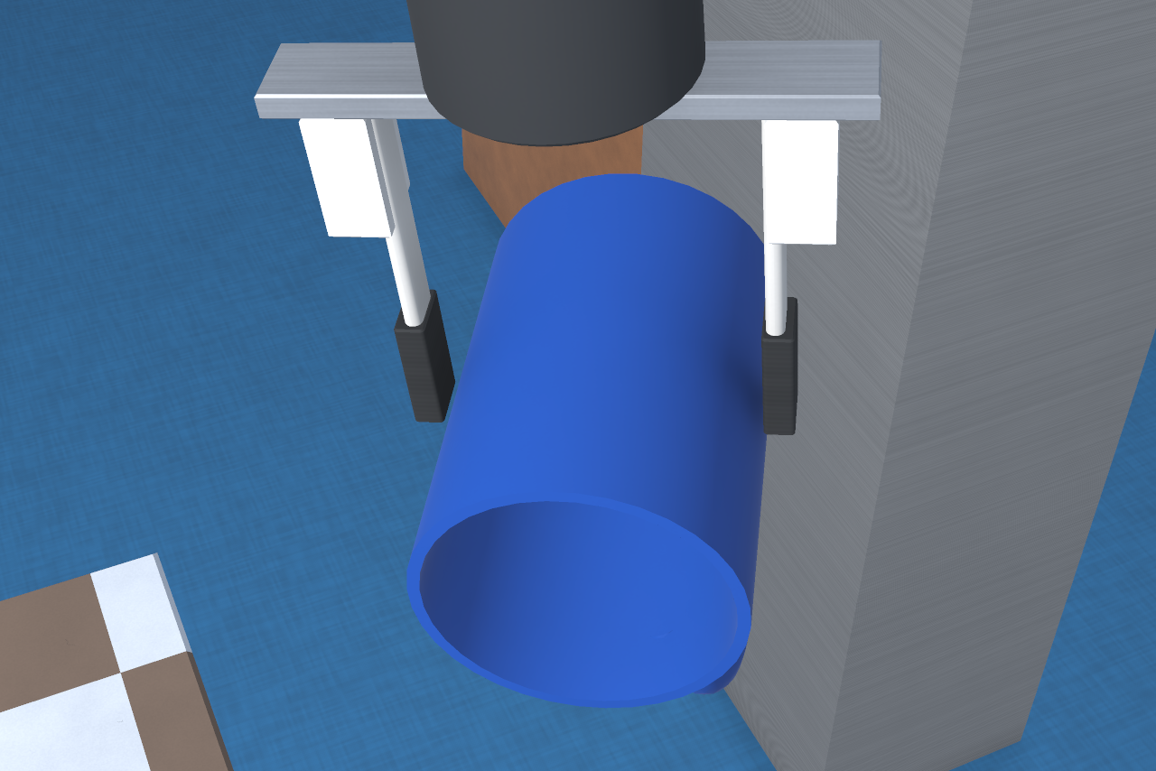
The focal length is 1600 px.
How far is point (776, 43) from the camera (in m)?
0.32
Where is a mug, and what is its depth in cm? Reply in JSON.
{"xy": [614, 420], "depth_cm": 34.8}
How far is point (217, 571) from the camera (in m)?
1.63
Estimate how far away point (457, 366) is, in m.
1.87
